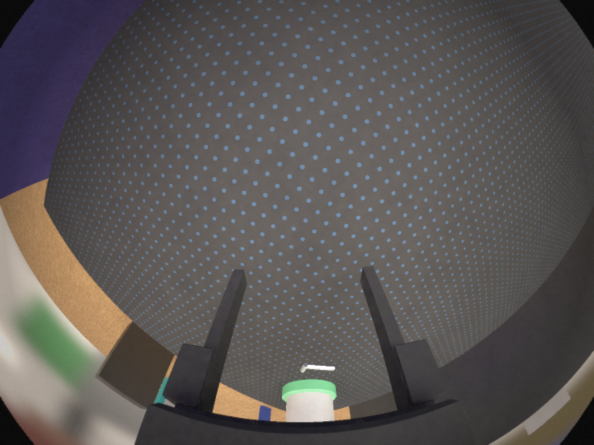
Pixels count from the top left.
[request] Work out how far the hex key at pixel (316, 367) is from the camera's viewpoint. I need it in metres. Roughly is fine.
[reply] 0.24 metres
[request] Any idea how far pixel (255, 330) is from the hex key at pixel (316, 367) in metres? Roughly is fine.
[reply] 0.11 metres
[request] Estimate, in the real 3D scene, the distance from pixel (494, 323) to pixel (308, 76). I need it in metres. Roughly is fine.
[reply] 0.47 metres
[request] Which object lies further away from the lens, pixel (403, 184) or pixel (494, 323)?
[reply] pixel (494, 323)
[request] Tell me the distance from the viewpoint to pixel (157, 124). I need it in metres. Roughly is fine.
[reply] 0.13 metres
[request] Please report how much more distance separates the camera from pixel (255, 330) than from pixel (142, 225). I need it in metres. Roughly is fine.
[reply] 0.05 metres
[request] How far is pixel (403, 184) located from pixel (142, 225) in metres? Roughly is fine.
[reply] 0.24 metres
